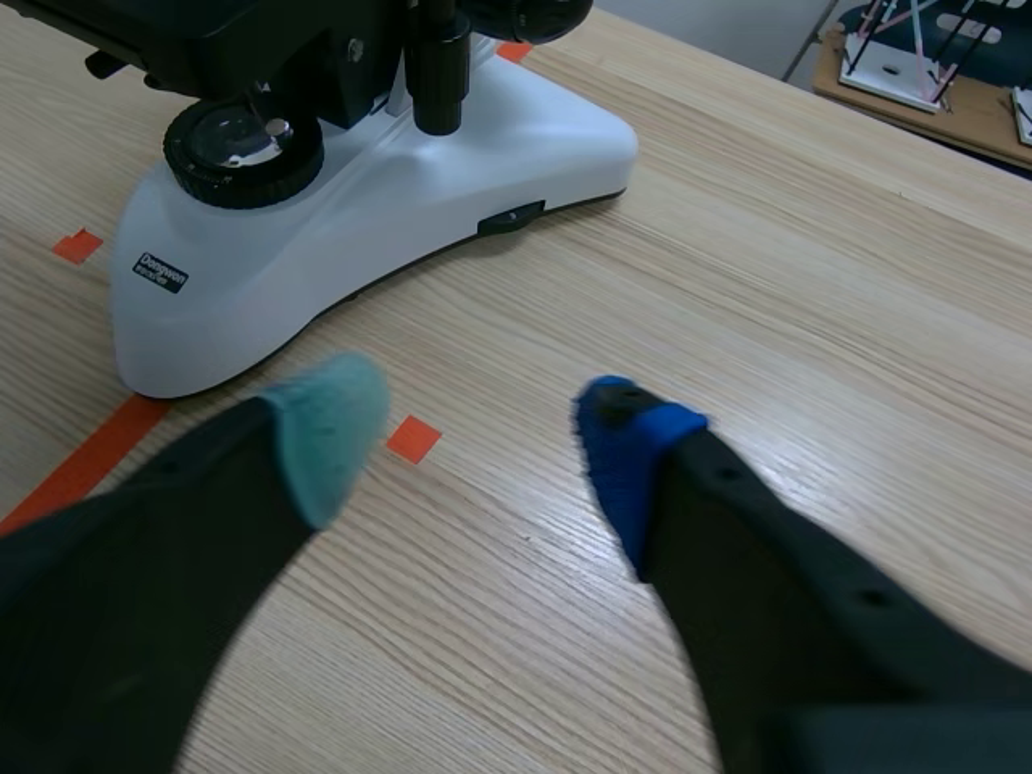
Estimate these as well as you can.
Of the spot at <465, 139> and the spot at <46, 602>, the spot at <46, 602> is higher.
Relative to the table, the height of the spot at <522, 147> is 4.9cm.
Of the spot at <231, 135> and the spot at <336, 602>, the spot at <336, 602> is lower.
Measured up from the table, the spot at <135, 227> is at 6.0cm.
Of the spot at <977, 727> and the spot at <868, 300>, the spot at <977, 727> is higher.
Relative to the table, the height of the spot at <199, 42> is 18.0cm.
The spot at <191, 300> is 5.5cm above the table.
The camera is 27.6cm above the table.
